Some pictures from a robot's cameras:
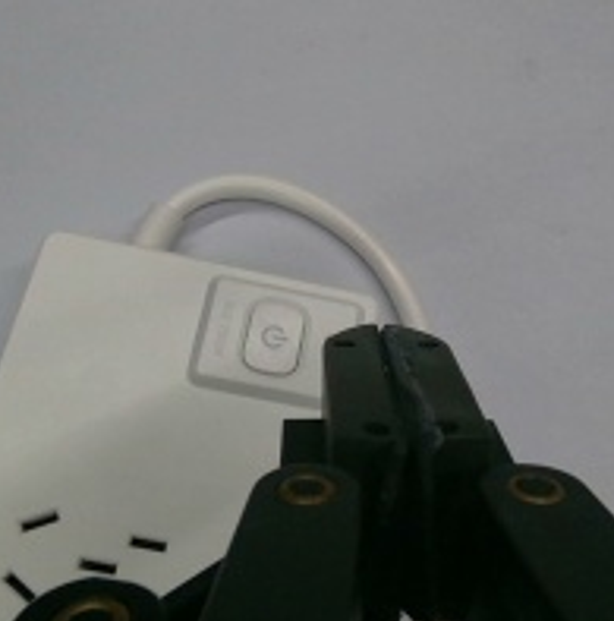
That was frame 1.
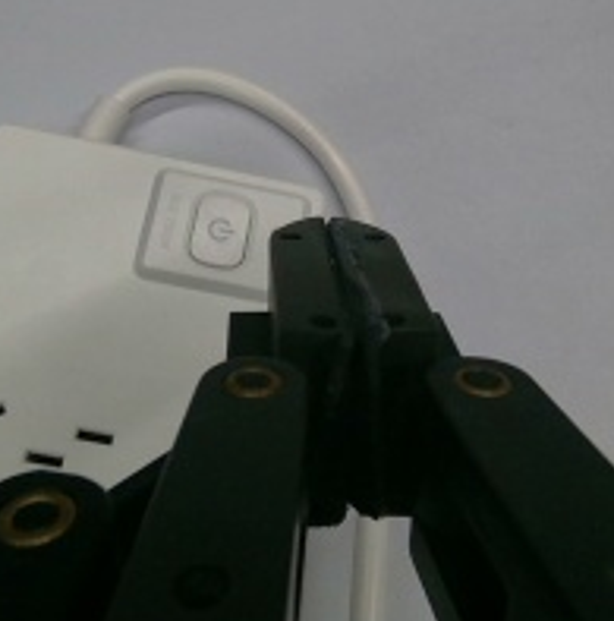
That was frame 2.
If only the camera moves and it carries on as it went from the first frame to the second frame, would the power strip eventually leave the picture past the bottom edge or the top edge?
the top edge
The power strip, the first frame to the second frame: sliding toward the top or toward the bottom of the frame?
toward the top
